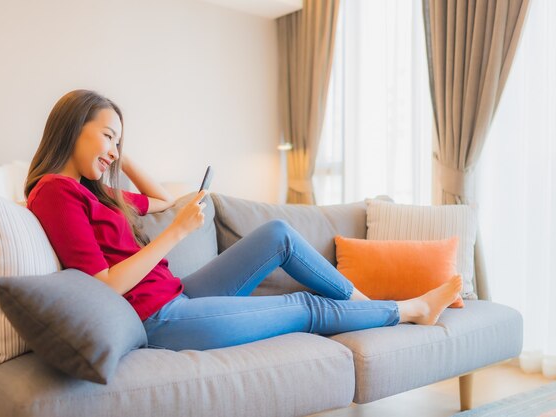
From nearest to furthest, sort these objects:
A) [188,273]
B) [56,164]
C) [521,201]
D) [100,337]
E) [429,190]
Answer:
[100,337], [56,164], [188,273], [521,201], [429,190]

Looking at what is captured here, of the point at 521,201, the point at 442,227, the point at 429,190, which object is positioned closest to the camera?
the point at 442,227

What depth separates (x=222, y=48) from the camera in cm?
453

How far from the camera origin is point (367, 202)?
8.72ft

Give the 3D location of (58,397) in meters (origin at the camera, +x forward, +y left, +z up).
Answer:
(1.18, 0.47, -0.40)

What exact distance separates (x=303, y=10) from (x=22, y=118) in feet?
7.43

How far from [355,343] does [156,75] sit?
3099 mm

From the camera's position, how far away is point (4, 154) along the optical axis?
3618mm

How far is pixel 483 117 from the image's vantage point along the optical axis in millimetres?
2875

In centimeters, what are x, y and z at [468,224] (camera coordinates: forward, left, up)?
(246, -85, -7)

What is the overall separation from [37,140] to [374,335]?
9.51 ft

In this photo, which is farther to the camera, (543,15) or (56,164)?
(543,15)

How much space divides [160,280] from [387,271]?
97 cm

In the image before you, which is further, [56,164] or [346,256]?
[346,256]

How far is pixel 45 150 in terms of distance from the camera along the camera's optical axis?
5.43 ft

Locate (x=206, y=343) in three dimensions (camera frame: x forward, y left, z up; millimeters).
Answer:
(1562, 202, -382)

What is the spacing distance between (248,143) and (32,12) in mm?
1879

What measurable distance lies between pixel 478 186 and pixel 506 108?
1.44 feet

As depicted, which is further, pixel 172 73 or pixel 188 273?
pixel 172 73

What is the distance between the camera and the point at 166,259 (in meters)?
1.97

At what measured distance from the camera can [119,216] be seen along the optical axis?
5.59 ft

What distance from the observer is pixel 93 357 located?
1.16 m

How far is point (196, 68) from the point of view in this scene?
4.40 metres
